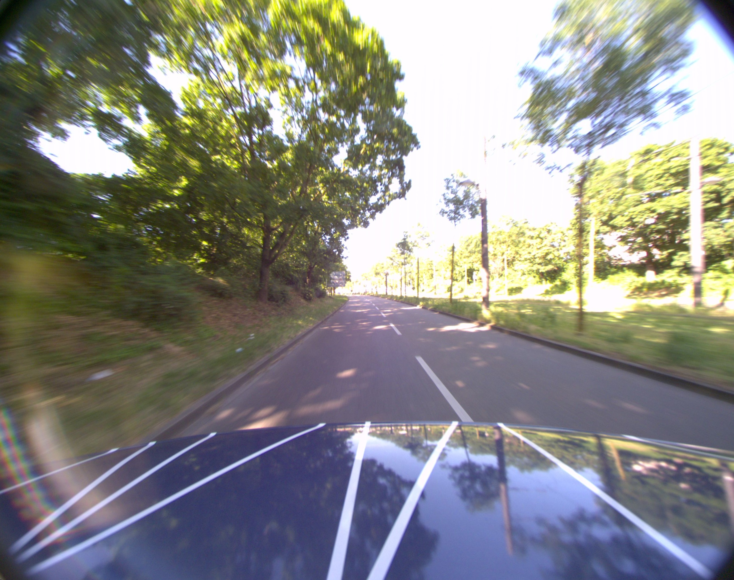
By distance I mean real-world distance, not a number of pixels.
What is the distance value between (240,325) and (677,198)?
30158 millimetres

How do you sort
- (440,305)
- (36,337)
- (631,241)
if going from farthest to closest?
(631,241), (440,305), (36,337)

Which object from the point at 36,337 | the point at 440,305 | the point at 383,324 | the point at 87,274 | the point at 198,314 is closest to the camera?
the point at 36,337

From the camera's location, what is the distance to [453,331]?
975 centimetres

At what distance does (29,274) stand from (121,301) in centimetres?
180

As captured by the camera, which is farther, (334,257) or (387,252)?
(387,252)

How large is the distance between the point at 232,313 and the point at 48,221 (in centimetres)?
494

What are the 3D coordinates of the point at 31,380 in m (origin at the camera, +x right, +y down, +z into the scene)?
(-4.07, 1.06, 3.11)

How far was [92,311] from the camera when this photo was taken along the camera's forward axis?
491 cm

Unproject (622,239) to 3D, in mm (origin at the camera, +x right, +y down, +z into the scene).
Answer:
(23948, -5022, 24325)

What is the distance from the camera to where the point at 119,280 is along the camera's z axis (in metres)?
5.68

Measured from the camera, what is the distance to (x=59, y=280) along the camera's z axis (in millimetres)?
5234

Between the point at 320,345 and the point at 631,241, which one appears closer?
the point at 320,345

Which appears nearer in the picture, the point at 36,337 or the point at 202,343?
the point at 36,337

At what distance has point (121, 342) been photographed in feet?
14.7

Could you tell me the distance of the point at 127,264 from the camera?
19.5ft

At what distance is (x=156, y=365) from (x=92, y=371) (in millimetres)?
908

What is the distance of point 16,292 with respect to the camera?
424cm

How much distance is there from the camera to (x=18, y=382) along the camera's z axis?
3039mm

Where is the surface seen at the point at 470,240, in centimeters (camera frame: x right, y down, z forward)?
(1391, -718, 3509)

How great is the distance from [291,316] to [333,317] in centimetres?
440

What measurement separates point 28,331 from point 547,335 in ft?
35.4

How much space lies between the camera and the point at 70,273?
6108 millimetres
